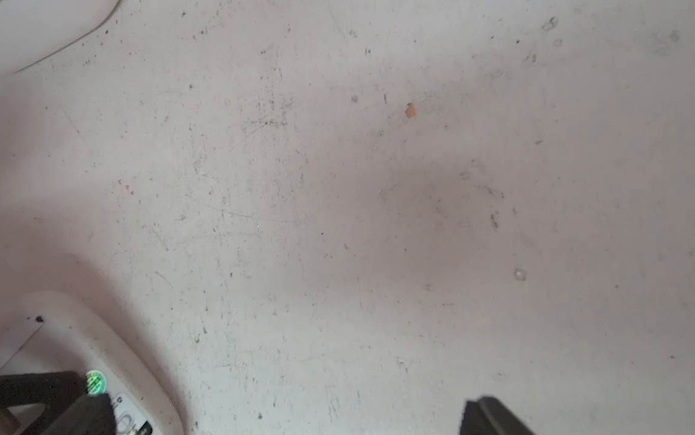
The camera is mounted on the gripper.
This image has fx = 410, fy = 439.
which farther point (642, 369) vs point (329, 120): Point (329, 120).
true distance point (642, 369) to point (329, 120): 155 mm.
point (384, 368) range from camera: 186 mm.
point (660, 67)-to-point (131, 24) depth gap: 57 mm.
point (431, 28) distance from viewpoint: 196 mm.
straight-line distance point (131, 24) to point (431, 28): 180 mm.
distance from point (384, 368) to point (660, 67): 160 mm.
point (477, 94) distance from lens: 190 mm.
